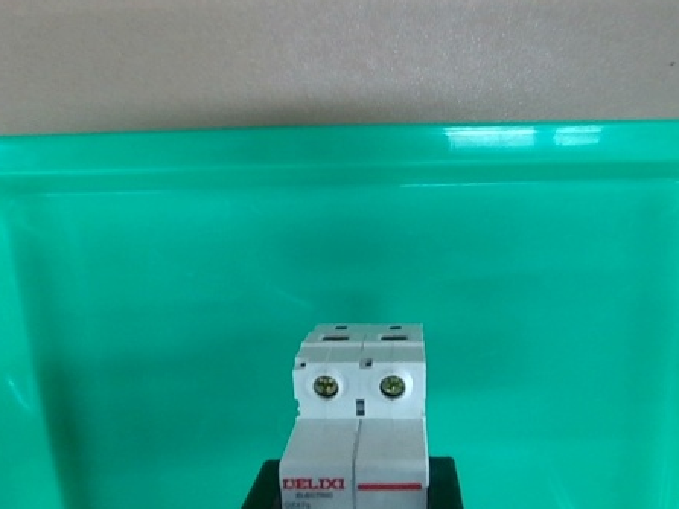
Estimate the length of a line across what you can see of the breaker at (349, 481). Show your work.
Actual size ≈ 3.5 cm
Edge pixels: (281, 482), (428, 480)
Size in the image = √((428 - 281)² + (482 - 480)²) = 147 px
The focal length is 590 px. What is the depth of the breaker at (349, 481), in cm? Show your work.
Distance from the camera = focal length · actual size / size in the image = 590 · 3.5 / 147 = 14.0 cm
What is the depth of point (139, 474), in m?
0.271
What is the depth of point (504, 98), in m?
0.231
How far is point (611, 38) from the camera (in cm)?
22.6
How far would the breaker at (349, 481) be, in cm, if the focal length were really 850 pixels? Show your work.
Distance from the camera = focal length · actual size / size in the image = 850 · 3.5 / 147 = 20.2 cm
